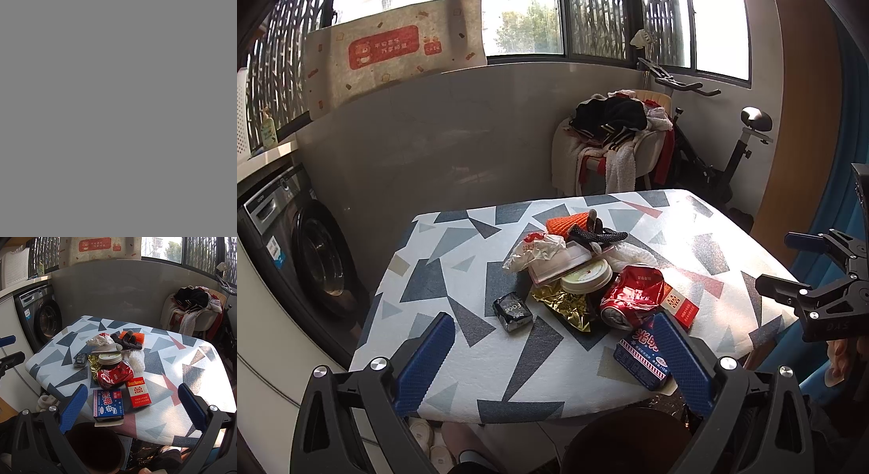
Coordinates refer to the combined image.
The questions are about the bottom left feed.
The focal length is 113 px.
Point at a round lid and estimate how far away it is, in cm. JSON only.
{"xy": [110, 358], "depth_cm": 35.6}
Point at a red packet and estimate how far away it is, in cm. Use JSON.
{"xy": [139, 392], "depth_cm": 30.5}
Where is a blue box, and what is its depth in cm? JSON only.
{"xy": [108, 403], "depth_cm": 26.8}
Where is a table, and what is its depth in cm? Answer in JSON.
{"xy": [196, 353], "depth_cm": 49.7}
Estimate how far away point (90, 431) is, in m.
0.398
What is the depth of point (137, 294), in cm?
118.9
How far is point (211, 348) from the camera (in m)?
0.545
